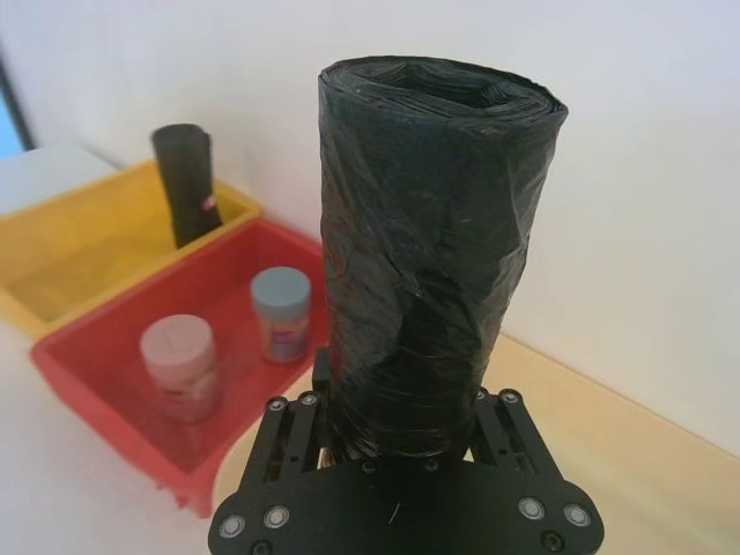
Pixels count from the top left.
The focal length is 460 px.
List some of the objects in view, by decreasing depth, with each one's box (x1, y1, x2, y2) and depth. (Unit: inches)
- yellow plastic bin: [0, 161, 260, 338], 19.5 in
- red plastic bin: [31, 220, 327, 517], 14.6 in
- jar with pink lid: [140, 314, 220, 423], 12.8 in

